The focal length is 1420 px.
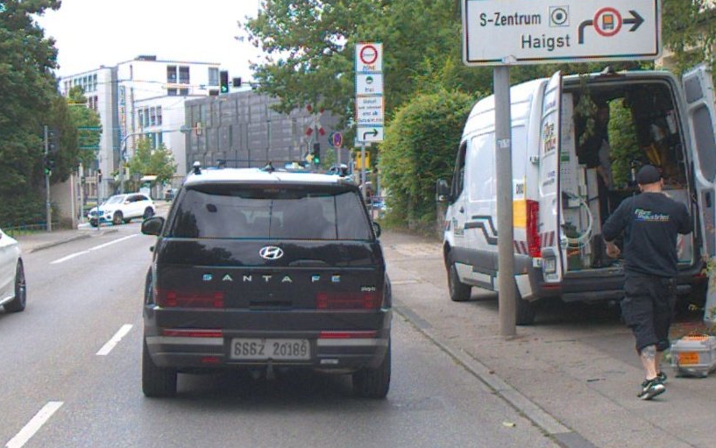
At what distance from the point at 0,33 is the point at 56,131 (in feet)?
44.2

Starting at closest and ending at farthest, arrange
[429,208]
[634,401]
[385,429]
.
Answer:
[385,429]
[634,401]
[429,208]

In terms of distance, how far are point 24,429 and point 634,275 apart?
452 centimetres

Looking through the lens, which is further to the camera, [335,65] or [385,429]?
[335,65]

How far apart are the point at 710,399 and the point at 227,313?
3.49m

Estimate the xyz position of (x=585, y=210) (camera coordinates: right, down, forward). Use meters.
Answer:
(2.44, -0.13, 15.33)

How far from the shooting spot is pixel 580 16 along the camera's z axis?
48.0ft

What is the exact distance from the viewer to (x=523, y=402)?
34.6ft

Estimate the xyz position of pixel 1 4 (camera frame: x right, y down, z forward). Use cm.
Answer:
(-1287, -752, 5027)

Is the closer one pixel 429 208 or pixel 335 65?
pixel 429 208

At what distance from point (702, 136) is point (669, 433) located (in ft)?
21.1

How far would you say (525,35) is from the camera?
1468 centimetres

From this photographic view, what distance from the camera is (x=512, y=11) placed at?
48.1ft

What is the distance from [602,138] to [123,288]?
916 centimetres

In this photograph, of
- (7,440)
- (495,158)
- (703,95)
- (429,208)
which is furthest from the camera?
(429,208)

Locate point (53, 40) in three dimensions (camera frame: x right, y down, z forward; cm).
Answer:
(-1158, -665, 5329)

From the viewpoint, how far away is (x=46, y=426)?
366 inches

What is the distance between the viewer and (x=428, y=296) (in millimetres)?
20470

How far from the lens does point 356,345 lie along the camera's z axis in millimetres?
9849

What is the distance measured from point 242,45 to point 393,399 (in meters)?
44.4

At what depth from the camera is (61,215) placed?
6704 cm

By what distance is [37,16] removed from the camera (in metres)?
50.2

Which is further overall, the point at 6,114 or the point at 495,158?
the point at 6,114
